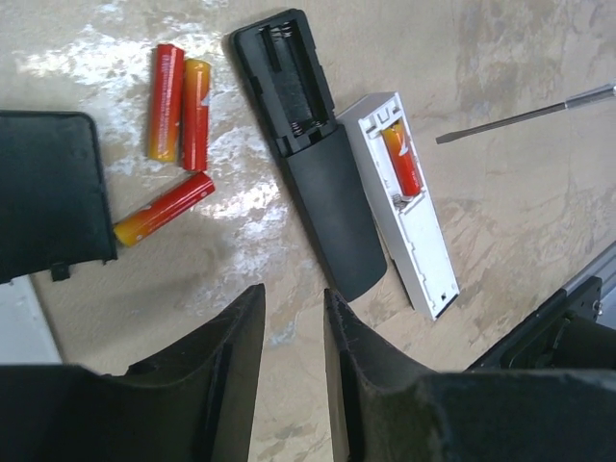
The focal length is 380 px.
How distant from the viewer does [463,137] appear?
260 mm

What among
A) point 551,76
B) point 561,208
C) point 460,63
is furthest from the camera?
point 561,208

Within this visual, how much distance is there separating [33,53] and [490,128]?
27.1 cm

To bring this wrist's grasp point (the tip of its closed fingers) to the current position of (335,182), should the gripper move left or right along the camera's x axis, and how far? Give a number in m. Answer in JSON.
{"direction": "right", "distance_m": 0.019}

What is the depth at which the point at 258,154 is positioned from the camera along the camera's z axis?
0.580 ft

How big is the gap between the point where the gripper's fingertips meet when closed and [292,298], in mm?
62

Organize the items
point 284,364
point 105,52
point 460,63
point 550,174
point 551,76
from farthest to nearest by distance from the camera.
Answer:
point 550,174 > point 551,76 > point 460,63 > point 284,364 > point 105,52

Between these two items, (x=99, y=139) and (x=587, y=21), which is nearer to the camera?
(x=99, y=139)

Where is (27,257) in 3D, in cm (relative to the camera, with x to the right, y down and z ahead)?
(-10.0, 0.8, 12.9)

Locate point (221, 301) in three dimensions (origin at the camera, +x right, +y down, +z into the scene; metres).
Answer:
(-0.045, 0.033, 0.185)

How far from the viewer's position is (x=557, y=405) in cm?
3.1

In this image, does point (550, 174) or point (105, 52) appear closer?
point (105, 52)

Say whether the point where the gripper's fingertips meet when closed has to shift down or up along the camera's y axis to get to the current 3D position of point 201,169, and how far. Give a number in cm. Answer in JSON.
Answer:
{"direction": "up", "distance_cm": 5.1}

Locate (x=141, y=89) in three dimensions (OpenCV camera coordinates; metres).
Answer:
(-0.066, -0.055, 0.143)

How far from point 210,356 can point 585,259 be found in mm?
507

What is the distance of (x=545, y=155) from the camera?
1.084 feet

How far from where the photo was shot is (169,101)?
14.2cm

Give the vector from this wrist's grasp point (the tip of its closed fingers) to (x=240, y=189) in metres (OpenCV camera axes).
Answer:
(-0.027, -0.045, 0.028)

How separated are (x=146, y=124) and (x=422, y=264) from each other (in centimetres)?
16.8

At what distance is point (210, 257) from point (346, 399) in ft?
0.411

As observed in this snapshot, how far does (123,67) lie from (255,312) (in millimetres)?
103

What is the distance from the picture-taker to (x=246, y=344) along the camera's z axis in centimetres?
10.4

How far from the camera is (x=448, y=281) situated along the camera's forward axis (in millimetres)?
252

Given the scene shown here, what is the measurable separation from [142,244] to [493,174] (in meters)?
0.256

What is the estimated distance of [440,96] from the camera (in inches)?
9.33

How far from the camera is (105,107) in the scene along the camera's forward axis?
138 mm

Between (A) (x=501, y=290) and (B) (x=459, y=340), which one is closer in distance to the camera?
(B) (x=459, y=340)
